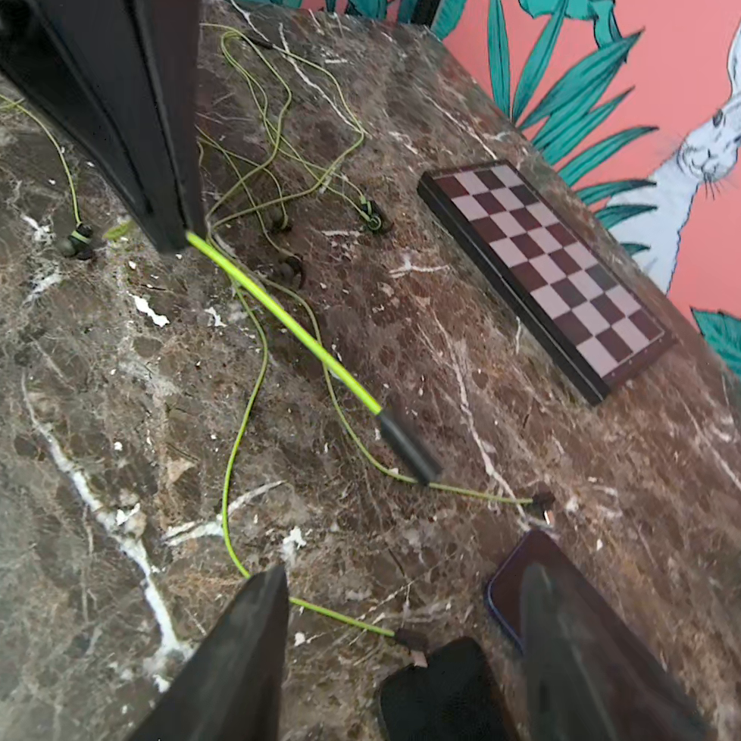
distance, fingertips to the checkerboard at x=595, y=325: 440 millimetres
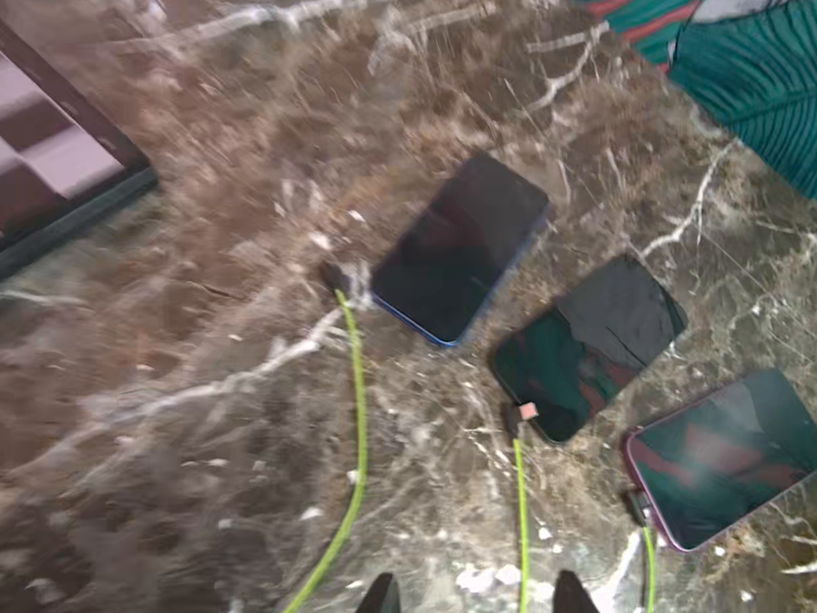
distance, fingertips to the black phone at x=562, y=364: 197 millimetres
